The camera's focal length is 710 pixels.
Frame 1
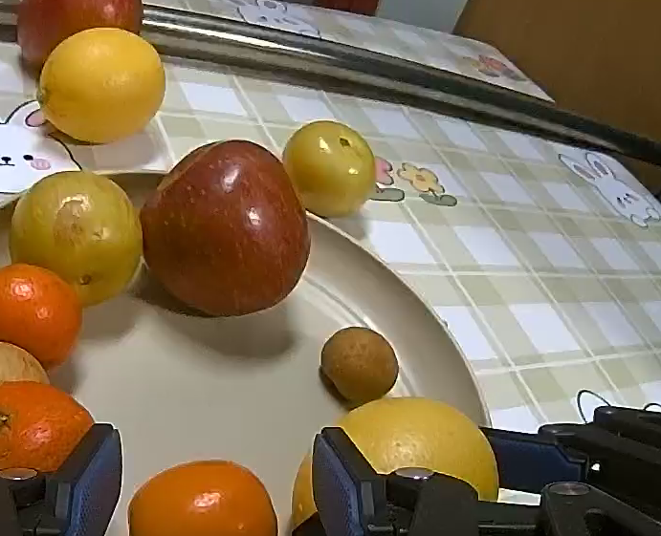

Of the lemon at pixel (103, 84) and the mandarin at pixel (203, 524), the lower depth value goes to the mandarin.
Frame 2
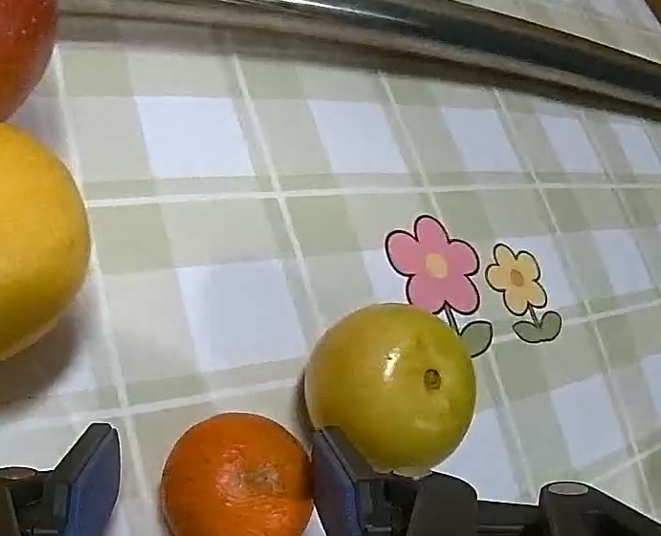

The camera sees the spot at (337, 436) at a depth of 143 mm.
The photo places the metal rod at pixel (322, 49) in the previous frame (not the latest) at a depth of 473 mm.
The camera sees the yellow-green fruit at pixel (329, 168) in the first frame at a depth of 337 mm.
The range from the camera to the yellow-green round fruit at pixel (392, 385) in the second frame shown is 177 mm.
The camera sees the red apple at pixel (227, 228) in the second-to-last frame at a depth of 236 mm.
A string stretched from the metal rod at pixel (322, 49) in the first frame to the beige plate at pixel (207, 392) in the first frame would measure 303 mm.
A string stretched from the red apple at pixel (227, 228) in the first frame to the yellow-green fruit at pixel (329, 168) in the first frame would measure 112 mm.
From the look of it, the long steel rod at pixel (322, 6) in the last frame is 253 mm from the camera.
